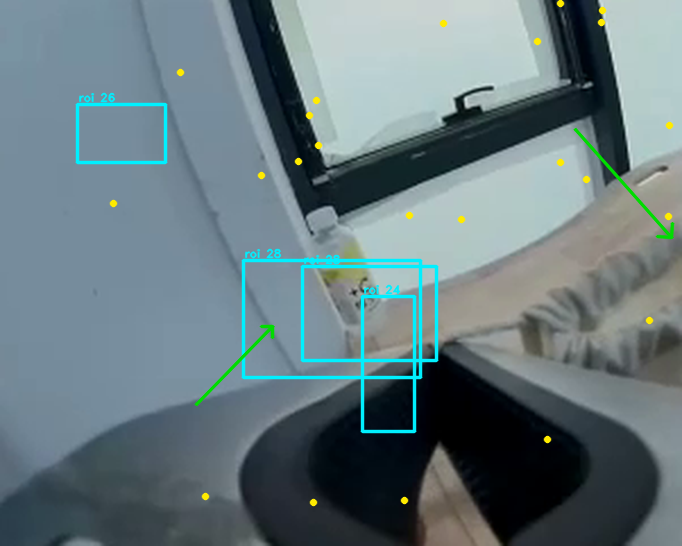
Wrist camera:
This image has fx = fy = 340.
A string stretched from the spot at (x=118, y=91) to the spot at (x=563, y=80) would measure 1083 mm.
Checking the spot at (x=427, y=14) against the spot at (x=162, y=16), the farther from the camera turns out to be the spot at (x=427, y=14).
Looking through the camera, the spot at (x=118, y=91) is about 388 mm away.
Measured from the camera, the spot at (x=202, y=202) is 455 mm away.
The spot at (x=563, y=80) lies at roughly 760 mm from the camera.
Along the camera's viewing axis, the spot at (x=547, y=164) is 849 mm out.
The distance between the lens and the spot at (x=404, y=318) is 533 mm.
